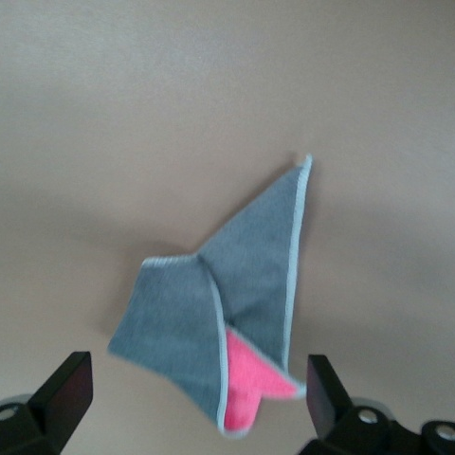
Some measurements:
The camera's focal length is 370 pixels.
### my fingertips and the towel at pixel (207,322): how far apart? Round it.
0.12 m

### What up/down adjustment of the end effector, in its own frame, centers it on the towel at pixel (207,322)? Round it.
0.03 m down

